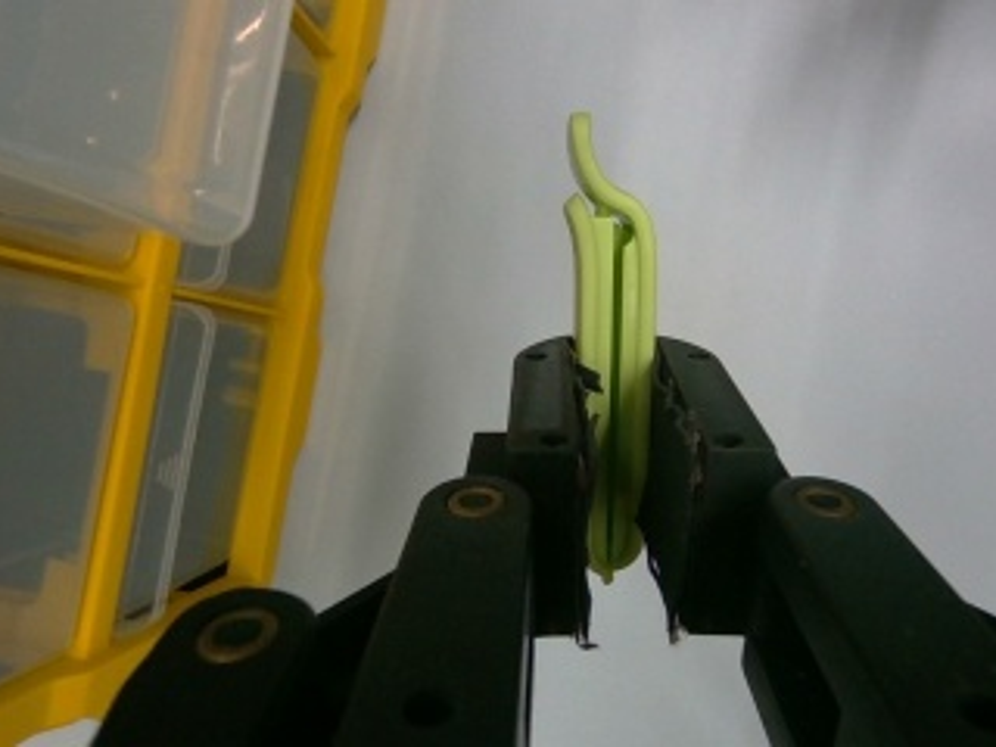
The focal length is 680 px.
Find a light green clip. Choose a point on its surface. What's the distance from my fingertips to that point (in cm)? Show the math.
Where the fingertips would meet: pixel (609, 412), depth ~ 11.2 cm
Light green clip: pixel (614, 241), depth ~ 10.1 cm
Ahead = object depth - fingertip depth = 10.1 - 11.2 = -1.1 cm
Right of the fingertips ~ 0.0 cm
Down from the fingertips ~ -2.6 cm
Straight-line distance = sqrt(ahead**2 + right**2 + down**2) = sqrt((-1.1)**2 + 0.0**2 + (-2.6)**2) = 2.8 cm
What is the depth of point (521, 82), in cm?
32.4
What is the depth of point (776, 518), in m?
0.07
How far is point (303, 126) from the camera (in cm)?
29.6
